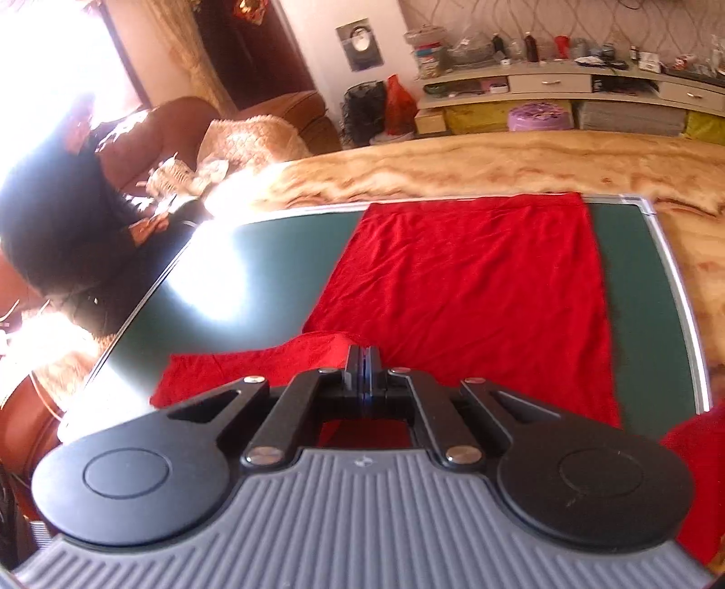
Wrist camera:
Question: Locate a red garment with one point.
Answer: (x=476, y=289)

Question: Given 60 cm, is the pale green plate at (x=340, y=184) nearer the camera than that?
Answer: There isn't a pale green plate in this view.

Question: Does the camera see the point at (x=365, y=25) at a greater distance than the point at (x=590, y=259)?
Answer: yep

